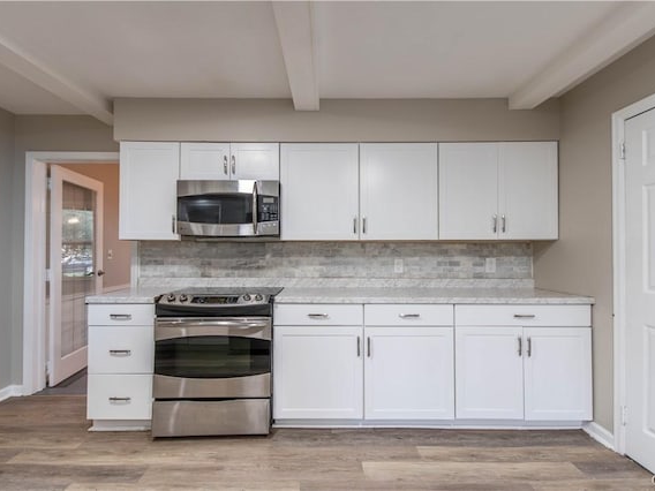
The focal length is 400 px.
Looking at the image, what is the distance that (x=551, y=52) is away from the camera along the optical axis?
226 centimetres

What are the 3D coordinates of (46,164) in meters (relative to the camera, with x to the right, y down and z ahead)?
(-2.41, -0.70, 3.48)

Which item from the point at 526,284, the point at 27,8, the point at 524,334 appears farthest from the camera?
the point at 526,284

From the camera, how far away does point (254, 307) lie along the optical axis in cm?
258

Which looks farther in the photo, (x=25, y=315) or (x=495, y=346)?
(x=25, y=315)

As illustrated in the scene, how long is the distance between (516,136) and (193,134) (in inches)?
92.4

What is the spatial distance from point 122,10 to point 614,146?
2713mm

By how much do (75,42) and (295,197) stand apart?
1.56 metres

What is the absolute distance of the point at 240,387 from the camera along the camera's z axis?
255 centimetres

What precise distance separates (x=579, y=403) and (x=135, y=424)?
2.89 m

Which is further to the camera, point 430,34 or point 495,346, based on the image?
point 495,346

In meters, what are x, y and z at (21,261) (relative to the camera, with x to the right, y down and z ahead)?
(-2.53, 0.13, 3.35)

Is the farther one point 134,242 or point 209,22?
point 134,242

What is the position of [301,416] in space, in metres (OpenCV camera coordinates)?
(-0.17, 1.12, 2.64)

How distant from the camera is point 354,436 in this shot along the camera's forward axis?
2.58 meters

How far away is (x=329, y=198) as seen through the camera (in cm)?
297

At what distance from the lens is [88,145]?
336 centimetres

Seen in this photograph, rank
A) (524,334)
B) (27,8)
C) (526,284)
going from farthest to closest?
(526,284), (524,334), (27,8)

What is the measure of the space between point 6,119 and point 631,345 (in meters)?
4.68

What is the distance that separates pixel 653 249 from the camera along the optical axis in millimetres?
2097

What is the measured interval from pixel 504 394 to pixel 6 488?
2.84 m

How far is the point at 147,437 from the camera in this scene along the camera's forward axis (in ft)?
8.48

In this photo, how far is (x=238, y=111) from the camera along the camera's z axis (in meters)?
2.95
